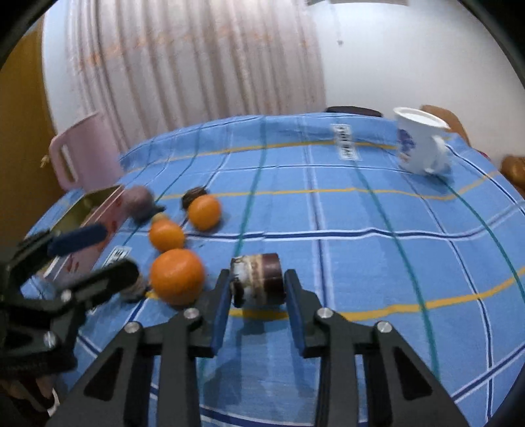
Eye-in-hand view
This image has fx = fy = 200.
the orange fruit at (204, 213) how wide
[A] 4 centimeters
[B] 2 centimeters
A
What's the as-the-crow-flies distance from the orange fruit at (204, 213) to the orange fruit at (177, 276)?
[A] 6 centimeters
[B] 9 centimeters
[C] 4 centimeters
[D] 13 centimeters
B
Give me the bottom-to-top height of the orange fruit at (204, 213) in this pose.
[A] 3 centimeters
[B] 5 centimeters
A
